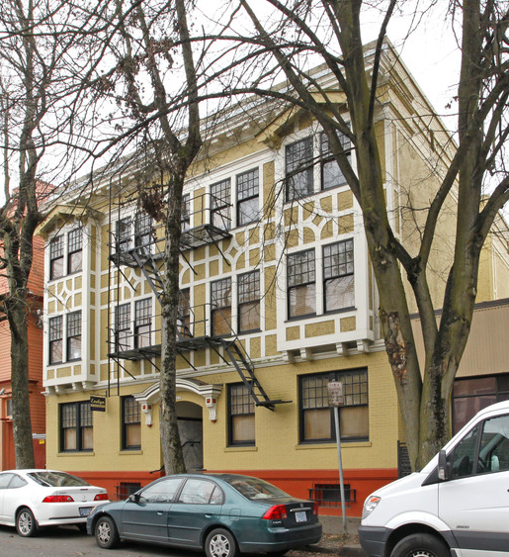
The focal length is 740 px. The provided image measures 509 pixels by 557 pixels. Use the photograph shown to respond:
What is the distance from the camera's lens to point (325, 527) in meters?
14.9

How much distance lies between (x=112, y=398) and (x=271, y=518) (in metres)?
13.6

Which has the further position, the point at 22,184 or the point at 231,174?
the point at 231,174

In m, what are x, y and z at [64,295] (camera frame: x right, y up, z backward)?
(-6.49, -0.57, -25.15)

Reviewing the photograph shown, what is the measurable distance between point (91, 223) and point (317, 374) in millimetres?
10433

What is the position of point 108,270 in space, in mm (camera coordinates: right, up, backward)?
(-4722, 255, -23782)

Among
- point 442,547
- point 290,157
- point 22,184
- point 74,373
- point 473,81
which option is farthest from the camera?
point 74,373

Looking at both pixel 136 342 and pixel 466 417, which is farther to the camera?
pixel 136 342

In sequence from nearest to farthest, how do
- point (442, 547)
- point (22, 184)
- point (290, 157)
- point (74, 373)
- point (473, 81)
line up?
point (442, 547)
point (473, 81)
point (22, 184)
point (290, 157)
point (74, 373)

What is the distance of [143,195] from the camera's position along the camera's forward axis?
13.2m

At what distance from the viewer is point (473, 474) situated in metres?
8.46

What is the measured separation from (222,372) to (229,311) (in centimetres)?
169

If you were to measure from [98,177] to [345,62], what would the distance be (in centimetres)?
450

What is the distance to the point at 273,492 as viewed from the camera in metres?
11.9

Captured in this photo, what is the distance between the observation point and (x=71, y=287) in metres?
24.9

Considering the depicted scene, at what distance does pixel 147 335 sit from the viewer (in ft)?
73.8

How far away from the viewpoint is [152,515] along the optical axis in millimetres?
12026

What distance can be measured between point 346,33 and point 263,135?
784cm

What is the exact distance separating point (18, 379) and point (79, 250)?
5.59 meters

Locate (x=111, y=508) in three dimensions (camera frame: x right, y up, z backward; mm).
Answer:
(-2496, -3993, -12863)

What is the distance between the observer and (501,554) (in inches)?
317

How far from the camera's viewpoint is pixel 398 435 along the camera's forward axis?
655 inches

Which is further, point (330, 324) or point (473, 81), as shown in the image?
point (330, 324)
